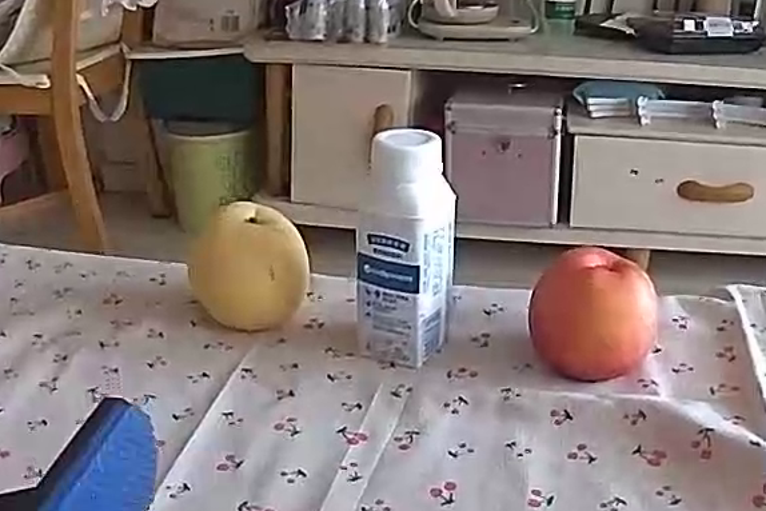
(1) If the arm picks up objects in order from the right of the image to the left, which does it grab first, the red apple or the yellow pear?
1) the yellow pear 2) the red apple
Solution: 2
(2) If the white bottle at 409,250 and the yellow pear swapped places, on which side of the white bottle at 409,250 would the yellow pear then be in the image, right or left?
1) left 2) right
Solution: 2
(3) After turning the image a quarter turn counterclockwise, would the white bottle at 409,250 sit below or above the red apple?
1) below 2) above
Solution: 1
